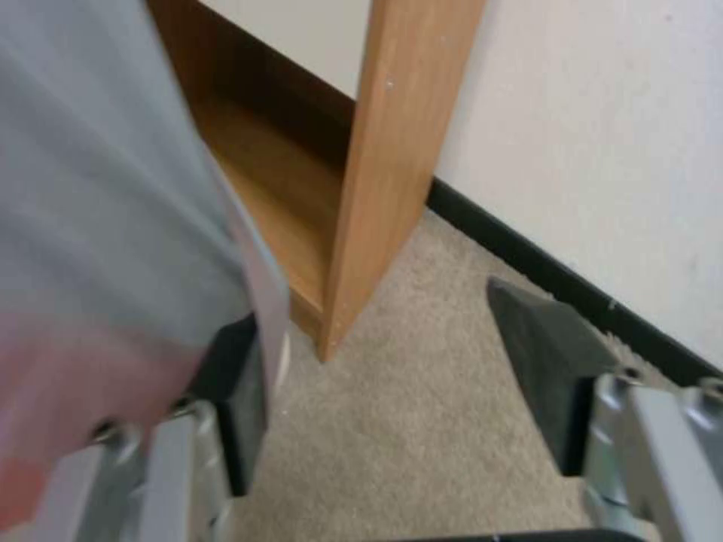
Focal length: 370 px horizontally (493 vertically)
How far from the camera would you say the spot at [668, 272] is? I need it in millimetres. Digits only. -> 574
So how far away from us is the spot at [437, 349] in this picture? I need it in millimetres. Digits only. -> 558
Which one is more in the foreground, the spot at [690, 77] or the spot at [330, 96]? -> spot at [690, 77]
Calculate the distance from the spot at [688, 229] to the spot at [342, 316]. I need it in millimetres. Digits only. -> 519
distance from camera to the spot at [342, 316]? I need it in millimetres. Digits only. -> 490
Compute the depth of the spot at [294, 153] in camera coordinates. I need it in millimetres. Digits only. -> 620
